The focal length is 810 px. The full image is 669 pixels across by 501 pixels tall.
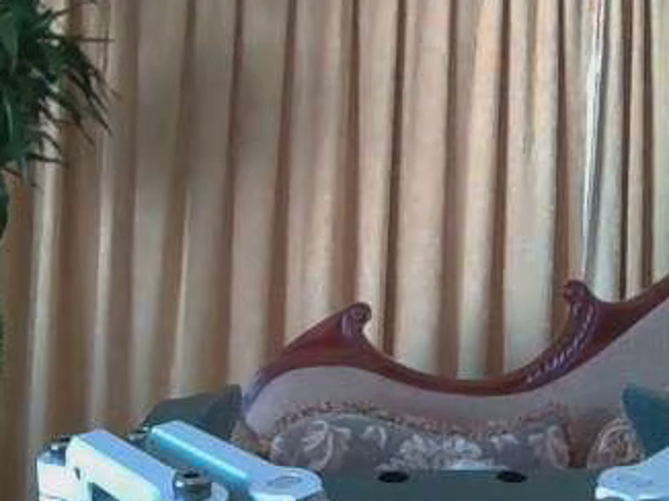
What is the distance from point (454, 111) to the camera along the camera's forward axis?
8.494 feet

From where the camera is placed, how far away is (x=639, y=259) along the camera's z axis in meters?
2.57

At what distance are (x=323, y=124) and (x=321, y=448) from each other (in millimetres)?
1188

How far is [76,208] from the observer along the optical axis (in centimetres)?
267.6

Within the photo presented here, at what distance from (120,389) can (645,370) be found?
1624 mm

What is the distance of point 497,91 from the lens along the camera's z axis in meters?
2.57

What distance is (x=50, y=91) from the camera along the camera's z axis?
7.320 ft

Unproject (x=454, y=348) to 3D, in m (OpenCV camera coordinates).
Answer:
(0.390, 0.313, 2.610)

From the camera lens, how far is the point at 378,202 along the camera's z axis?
2602 mm

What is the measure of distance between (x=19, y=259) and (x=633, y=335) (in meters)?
1.91

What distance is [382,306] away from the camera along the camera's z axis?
2591 mm

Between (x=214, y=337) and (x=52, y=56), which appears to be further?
(x=214, y=337)

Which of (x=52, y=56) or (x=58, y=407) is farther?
(x=58, y=407)

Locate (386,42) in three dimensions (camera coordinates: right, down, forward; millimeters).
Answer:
(170, -678, 2589)

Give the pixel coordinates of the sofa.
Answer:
(594,370)

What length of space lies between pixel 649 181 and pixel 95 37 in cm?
186.3

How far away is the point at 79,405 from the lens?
8.760 feet

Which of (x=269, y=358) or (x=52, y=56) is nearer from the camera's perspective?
(x=52, y=56)
